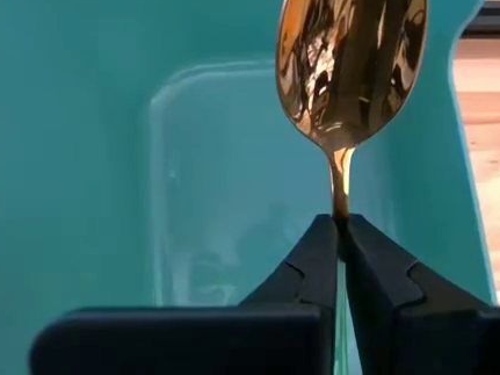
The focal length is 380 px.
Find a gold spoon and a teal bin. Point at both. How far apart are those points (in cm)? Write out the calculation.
Gold spoon: pixel (352, 50), depth ≈ 9.7 cm
Teal bin: pixel (72, 190), depth ≈ 15.2 cm
Gap in the image plane ≈ 11.4 cm
Depth gap = 15.2 - 9.7 = 5.5 cm
Total distance = √(gap in the image plane² + depth gap²) = √(11.4² + 5.5²) = 12.7 cm
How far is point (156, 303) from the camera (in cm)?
20.9
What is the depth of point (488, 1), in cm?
26.9
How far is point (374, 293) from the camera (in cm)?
7.2
